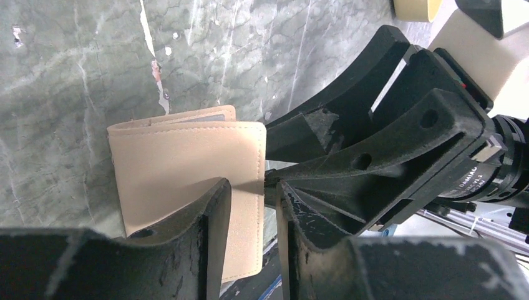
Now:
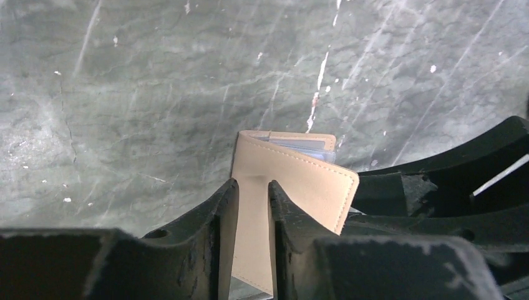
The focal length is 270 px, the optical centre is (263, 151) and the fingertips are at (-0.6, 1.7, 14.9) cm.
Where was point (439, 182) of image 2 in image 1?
[338, 110]
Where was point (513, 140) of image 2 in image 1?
[386, 51]
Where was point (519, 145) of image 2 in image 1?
[392, 53]
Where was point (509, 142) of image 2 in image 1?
[384, 53]
